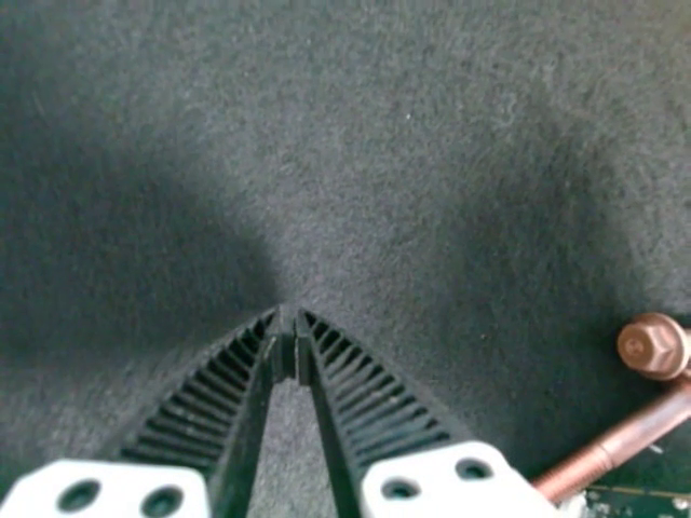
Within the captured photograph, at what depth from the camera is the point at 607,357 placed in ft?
0.52

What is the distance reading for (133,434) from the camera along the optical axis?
0.274 feet

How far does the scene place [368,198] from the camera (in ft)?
0.50

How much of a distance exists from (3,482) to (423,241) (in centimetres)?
13.4

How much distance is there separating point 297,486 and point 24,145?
0.12m

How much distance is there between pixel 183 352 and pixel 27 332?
4.1cm

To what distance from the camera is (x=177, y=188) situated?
0.470 ft

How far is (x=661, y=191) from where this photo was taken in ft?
0.54

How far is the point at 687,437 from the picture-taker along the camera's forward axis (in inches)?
6.06

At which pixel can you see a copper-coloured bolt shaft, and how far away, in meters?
(615, 442), 0.148 meters

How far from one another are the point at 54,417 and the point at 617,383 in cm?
17.0

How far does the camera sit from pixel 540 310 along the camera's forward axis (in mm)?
157

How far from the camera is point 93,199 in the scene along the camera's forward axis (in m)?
0.14

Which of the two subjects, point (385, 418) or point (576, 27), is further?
point (576, 27)

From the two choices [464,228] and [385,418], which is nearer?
[385,418]

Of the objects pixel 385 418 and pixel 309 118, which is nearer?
pixel 385 418

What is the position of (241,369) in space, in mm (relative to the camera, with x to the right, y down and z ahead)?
(-22, 23, 103)

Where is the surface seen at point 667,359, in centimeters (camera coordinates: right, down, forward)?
(9.7, 2.9, 14.6)
